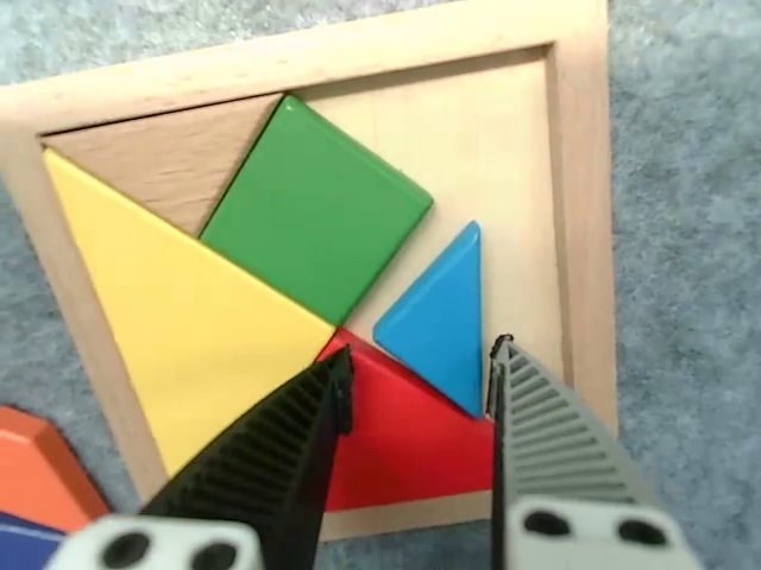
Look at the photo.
To move the yellow triangle at pixel [180, 322] toward the frame edge it is already nearest, should the wrist yaw right or left?

Right.

Tapping the yellow triangle at pixel [180, 322] on its left edge sends it which way, away from the centre or toward the centre of the image?

Toward the centre.

If the blue triangle at pixel [440, 322] slides right in the image, does the sideways gap between it and the green square get smaller?

No.

Were the wooden tray at pixel [583, 179] exchanged with an item placed at the very middle of the picture, in which direction, right or left, would the item be carried?

Right.

